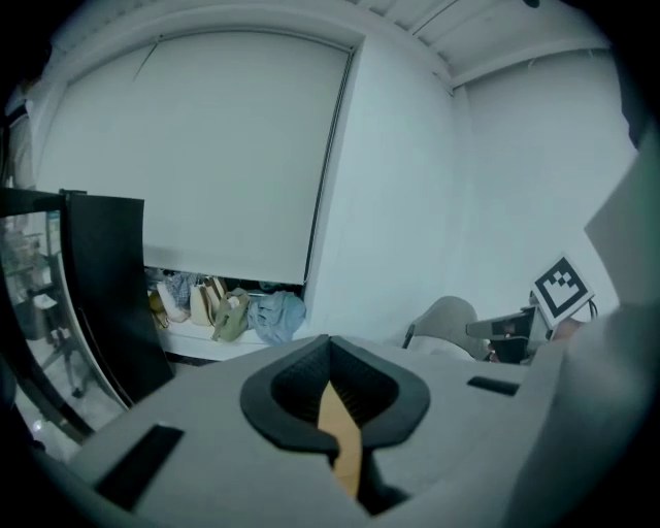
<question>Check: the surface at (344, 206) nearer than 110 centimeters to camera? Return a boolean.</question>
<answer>True</answer>
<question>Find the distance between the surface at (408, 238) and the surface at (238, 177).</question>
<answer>1.134 meters</answer>
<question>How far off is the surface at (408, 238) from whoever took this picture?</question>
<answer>0.976 meters</answer>
